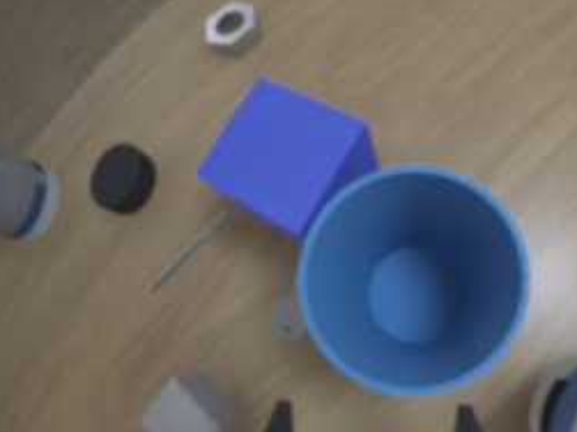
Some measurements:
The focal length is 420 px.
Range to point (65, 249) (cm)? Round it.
32cm
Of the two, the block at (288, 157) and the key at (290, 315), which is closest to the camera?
the block
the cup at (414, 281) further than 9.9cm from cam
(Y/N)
Y
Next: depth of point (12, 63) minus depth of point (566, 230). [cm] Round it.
172cm
